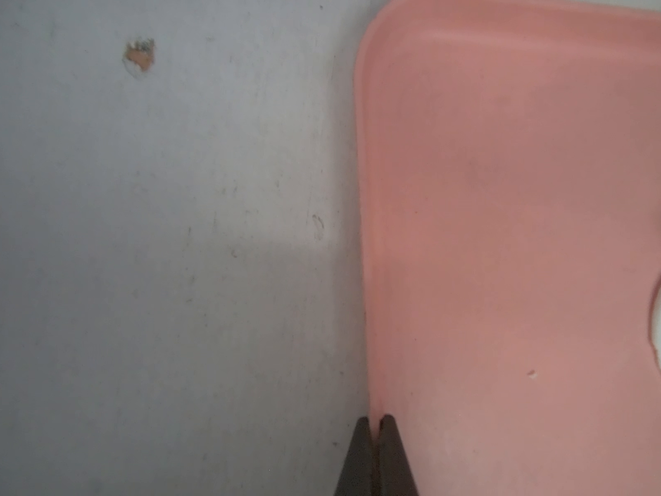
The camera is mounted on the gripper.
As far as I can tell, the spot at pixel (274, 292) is 10 cm from the camera.
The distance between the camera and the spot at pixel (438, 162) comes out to 11 cm.
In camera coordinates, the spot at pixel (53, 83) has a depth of 10 cm.
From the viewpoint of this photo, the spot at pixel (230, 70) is 11 cm away.
